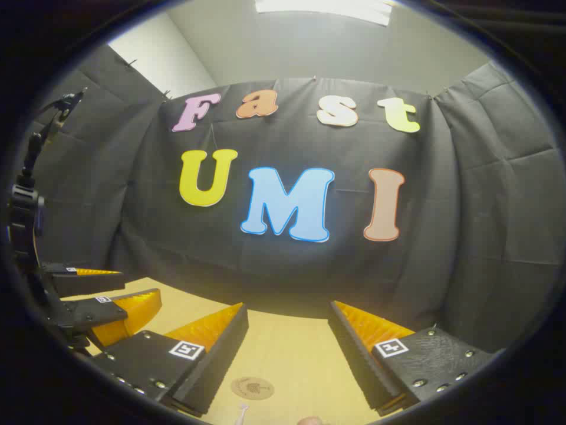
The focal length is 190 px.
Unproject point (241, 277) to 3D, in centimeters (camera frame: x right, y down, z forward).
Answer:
(-17.7, 30.6, 74.1)

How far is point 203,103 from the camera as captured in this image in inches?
36.56

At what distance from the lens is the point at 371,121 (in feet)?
2.337

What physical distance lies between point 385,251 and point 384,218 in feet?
0.484

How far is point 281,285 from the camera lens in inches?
27.65

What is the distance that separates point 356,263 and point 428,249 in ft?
1.043

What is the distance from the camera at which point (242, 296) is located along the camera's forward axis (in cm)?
72.8

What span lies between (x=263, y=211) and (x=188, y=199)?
1.287 feet

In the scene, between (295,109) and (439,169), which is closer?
(439,169)

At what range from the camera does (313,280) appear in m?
0.679

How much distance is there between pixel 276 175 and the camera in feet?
2.509

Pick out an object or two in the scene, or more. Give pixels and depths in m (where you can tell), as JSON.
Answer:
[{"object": "coaster", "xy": [252, 388]}, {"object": "desktop", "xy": [289, 349], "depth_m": 0.434}]

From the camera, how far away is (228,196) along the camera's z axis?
80.3 cm

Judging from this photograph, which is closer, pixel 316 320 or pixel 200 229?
pixel 316 320

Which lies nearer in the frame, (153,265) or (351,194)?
(351,194)

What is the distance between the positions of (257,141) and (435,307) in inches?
46.78

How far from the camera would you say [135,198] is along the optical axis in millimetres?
880

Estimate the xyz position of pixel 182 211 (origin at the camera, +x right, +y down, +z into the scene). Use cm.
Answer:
(-48.8, -1.1, 82.7)
